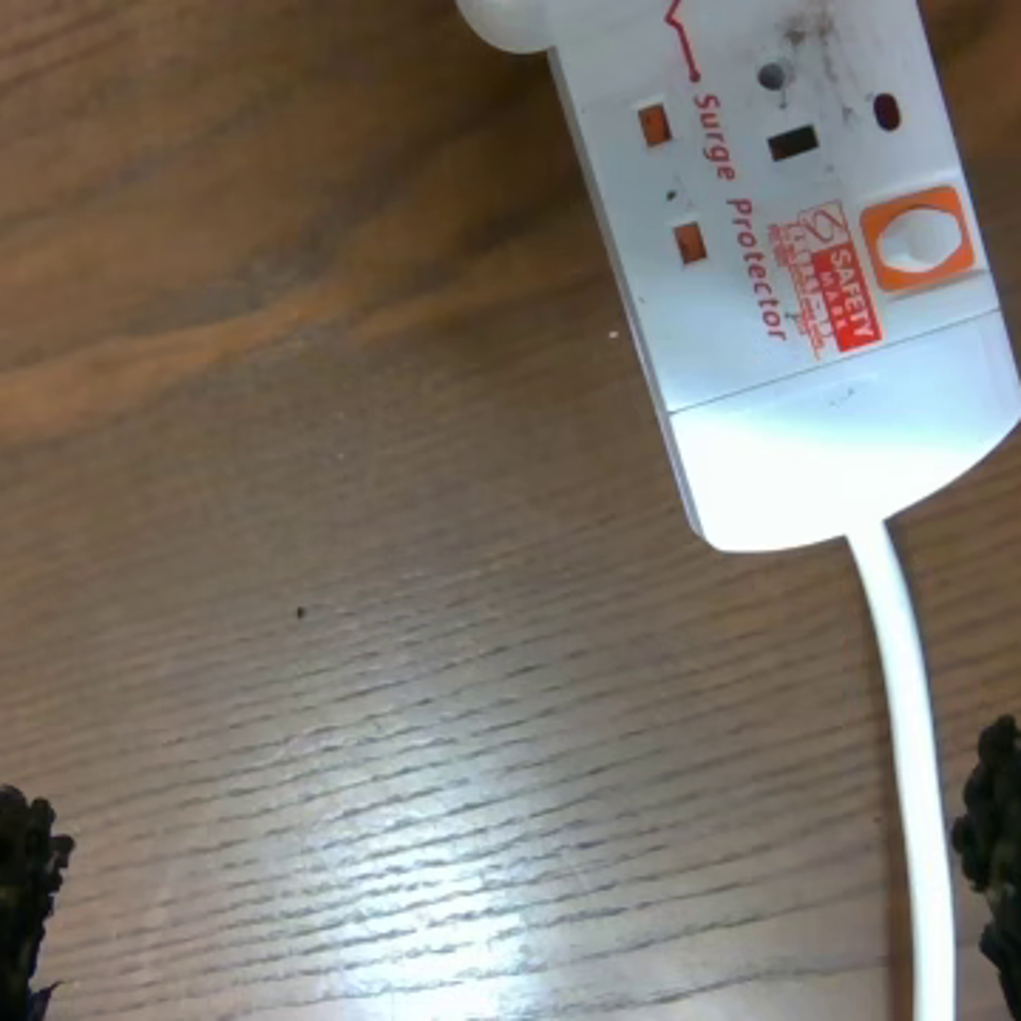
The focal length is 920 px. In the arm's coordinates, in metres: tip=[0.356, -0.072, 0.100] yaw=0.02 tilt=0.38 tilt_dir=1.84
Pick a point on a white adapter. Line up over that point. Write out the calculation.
White adapter: at (758, 126)
Spot straight below the gripper: (521, 634)
Offset right in the picture ≈ 0.044 m
Offset up in the picture ≈ 0.099 m
Picture right, in the arm's axes = (cos(yaw), sin(yaw)) = (cos(0.02), sin(0.02)) = (1.000, 0.020)
Picture up, in the arm's axes = (-sin(yaw), cos(yaw)) = (-0.020, 1.000)
Move = offset right * picture right + offset up * picture up = 0.044 * (1.000, 0.020) + 0.099 * (-0.020, 1.000) = (0.042, 0.100) m
New position = tip + move = (0.356, -0.072) + (0.042, 0.100) = (0.398, 0.028) m
Distance to move = sqrt(0.042^2 + 0.100^2) = 0.108 m
Lined up before moving (within 0.02 m)? 0.108 >= 0.02, so no
